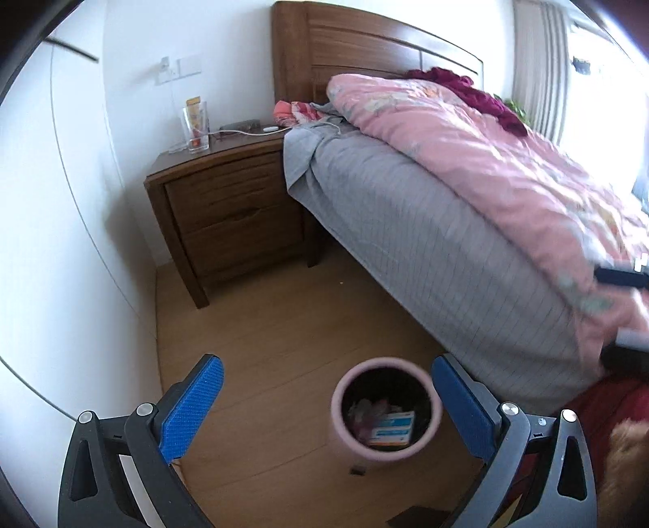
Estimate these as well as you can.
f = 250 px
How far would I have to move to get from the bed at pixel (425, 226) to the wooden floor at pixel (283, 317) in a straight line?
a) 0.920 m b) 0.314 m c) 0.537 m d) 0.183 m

c

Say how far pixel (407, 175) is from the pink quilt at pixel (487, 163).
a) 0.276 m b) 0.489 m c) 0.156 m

c

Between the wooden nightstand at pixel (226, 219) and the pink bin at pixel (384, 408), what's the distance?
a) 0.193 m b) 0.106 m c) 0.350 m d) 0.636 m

d

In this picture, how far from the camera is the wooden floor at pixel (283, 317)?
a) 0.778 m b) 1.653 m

a

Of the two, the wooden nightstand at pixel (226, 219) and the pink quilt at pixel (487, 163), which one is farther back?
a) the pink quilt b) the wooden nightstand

b

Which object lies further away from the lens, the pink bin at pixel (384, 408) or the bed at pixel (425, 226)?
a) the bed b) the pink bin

b

